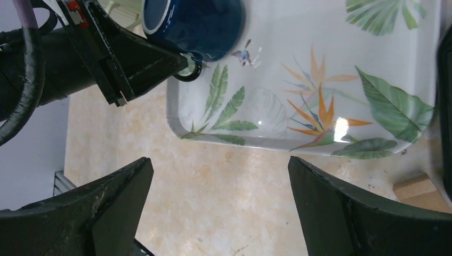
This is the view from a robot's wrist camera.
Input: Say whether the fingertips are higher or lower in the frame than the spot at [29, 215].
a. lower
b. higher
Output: b. higher
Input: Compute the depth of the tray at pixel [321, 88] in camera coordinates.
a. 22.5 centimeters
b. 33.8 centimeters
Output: a. 22.5 centimeters
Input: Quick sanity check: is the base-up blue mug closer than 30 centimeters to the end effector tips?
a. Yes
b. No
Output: a. Yes
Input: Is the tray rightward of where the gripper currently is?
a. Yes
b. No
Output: a. Yes
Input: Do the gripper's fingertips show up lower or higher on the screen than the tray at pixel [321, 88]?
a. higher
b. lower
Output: b. lower
